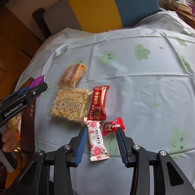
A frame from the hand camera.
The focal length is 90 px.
Report the depth value at the long red bar at (98, 103). In cm, please.
17.5 cm
What distance is there between the square rice-cracker pack at (69, 105) and the white rose-print bar at (97, 141) in cm?
9.6 cm
What's the camera's distance to the small red candy at (113, 126) in cm?
14.8 cm
Does the square rice-cracker pack at (69, 105) appear closer to the camera than the white rose-print bar at (97, 141) in this picture?
no
If you measured from the camera, how much farther would the spot at (89, 105) be than the spot at (156, 99) in cm?
3.8 cm
Between the spot at (144, 30) and the spot at (138, 71), which is nearer the lens?
the spot at (138, 71)
